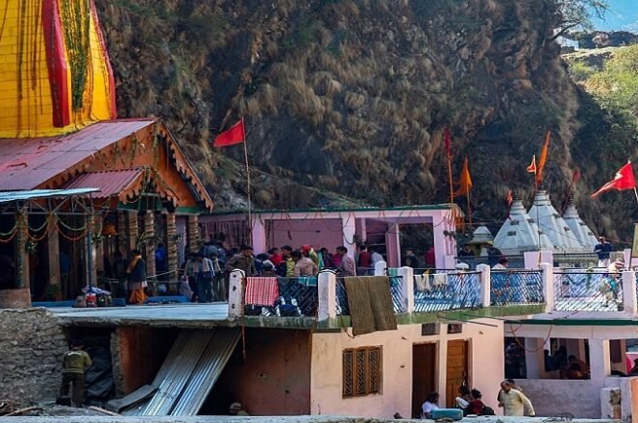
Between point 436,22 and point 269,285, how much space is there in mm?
30268

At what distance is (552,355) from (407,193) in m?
16.4

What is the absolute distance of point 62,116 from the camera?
3011cm

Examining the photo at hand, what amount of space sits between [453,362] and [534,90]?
29.1 metres

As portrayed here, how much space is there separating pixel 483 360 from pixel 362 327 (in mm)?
5537

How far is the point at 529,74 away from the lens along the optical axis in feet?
177

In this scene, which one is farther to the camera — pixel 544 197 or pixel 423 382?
pixel 544 197

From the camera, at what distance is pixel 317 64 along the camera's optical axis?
147 ft

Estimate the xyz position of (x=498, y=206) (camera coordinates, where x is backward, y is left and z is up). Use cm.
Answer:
(-4849, -603, 18)

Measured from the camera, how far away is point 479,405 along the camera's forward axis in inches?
927

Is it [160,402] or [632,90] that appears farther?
[632,90]

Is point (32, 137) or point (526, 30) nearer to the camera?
point (32, 137)

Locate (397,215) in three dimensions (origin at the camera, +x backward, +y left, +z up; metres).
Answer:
(-34.85, -1.89, -0.10)

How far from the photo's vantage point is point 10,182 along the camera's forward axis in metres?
26.3

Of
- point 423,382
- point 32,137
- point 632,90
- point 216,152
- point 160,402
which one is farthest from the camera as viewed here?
point 632,90

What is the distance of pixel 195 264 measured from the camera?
2777cm

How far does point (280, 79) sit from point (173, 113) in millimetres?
5602

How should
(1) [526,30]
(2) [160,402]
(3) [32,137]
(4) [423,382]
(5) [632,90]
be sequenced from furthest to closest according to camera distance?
(5) [632,90]
(1) [526,30]
(3) [32,137]
(4) [423,382]
(2) [160,402]

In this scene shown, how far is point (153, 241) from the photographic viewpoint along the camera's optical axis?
97.1ft

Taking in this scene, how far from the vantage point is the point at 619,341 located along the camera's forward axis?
105ft

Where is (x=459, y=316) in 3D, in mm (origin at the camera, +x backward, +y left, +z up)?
(-24238, -2361, -1765)

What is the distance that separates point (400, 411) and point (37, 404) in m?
6.47

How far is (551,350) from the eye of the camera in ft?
103
